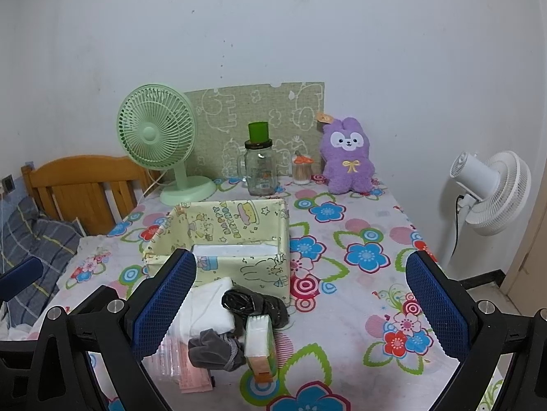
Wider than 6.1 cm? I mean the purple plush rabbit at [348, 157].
yes
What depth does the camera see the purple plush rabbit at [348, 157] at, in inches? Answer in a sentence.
The purple plush rabbit at [348, 157] lies at roughly 25.4 in from the camera.
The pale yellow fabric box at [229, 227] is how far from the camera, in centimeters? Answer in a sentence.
From the viewpoint of this photo, the pale yellow fabric box at [229, 227] is 43.1 cm away.
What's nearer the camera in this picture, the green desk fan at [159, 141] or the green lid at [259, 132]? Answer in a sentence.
Looking at the green desk fan at [159, 141] and the green lid at [259, 132], the camera sits closer to the green desk fan.
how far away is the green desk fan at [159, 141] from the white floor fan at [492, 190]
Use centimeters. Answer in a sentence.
The white floor fan at [492, 190] and the green desk fan at [159, 141] sit about 91.9 cm from each other.
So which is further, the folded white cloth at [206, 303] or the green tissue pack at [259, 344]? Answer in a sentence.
Between the folded white cloth at [206, 303] and the green tissue pack at [259, 344], the one lying at greater depth is the folded white cloth.
